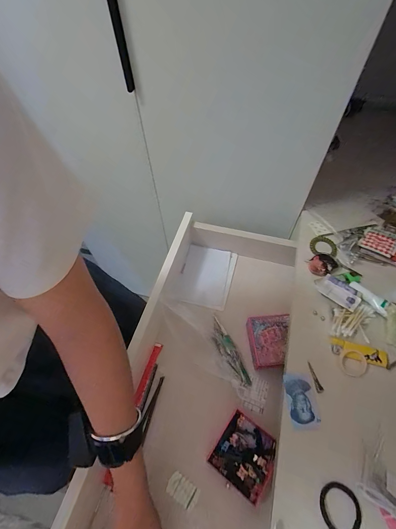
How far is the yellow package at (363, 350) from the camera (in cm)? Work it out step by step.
Opposite edges: (331, 343), (389, 361)
Physical size ≈ 9.4 cm
Apparent size = √((389 - 331)² + (361 - 343)²) = 61 px
Focal length ≈ 260 px
Depth = focal length · physical size / apparent size = 260 · 9.4 / 61 = 40.1 cm
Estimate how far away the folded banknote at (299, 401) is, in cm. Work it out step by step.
Opposite edges: (293, 373), (307, 428)
Physical size ≈ 8.1 cm
Apparent size = √((307 - 293)² + (428 - 373)²) = 57 px
Depth = focal length · physical size / apparent size = 260 · 8.1 / 57 = 36.9 cm
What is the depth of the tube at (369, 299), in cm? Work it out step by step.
Opposite edges: (349, 284), (387, 308)
Physical size ≈ 7.7 cm
Apparent size = √((387 - 349)² + (308 - 284)²) = 45 px
Depth = focal length · physical size / apparent size = 260 · 7.7 / 45 = 44.5 cm
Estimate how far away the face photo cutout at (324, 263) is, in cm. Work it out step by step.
Opposite edges: (308, 265), (338, 265)
Physical size ≈ 5.8 cm
Apparent size = 338 - 308 = 30 px
Depth = focal length · physical size / apparent size = 260 · 5.8 / 30 = 50.3 cm
